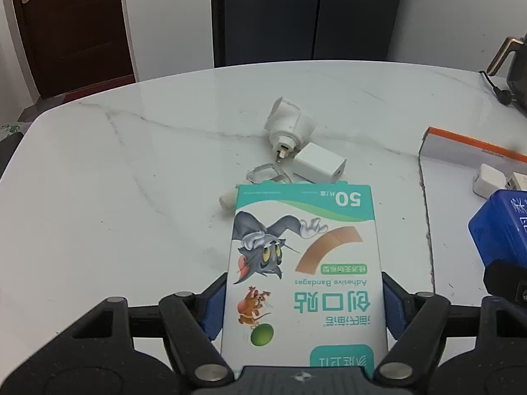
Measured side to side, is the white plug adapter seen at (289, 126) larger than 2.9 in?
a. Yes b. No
b. No
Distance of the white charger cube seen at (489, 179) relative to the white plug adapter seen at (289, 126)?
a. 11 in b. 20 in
a. 11 in
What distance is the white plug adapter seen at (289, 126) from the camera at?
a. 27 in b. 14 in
b. 14 in
